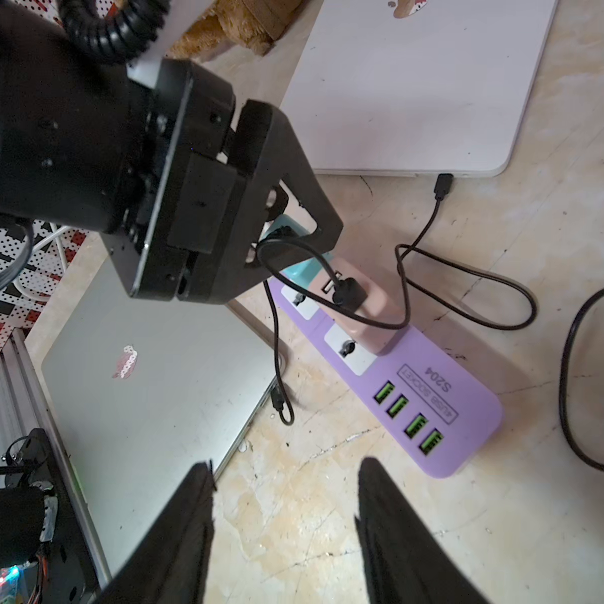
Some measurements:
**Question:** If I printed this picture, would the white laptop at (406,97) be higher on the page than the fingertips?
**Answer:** yes

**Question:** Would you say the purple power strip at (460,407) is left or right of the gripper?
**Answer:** right

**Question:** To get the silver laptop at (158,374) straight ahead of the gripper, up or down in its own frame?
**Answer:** down

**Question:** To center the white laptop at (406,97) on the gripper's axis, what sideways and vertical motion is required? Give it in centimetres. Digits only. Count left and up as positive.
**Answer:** -9.5, 10.0

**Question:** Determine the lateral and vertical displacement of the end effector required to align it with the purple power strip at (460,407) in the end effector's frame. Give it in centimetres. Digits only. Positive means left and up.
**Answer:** -8.7, -3.0

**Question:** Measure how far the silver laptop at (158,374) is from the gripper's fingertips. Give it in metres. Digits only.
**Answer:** 0.247

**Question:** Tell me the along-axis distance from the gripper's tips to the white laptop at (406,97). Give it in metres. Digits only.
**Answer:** 0.234

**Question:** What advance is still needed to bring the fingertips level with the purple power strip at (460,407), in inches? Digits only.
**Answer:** 2.5

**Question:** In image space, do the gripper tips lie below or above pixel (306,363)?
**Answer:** below

